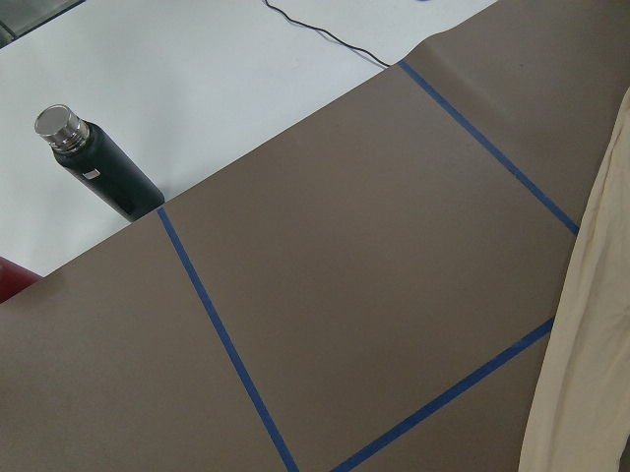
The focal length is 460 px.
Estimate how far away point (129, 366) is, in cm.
54.3
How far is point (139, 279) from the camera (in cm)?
58.9
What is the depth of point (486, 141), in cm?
58.6
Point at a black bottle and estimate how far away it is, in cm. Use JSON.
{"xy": [82, 147], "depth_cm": 58.1}
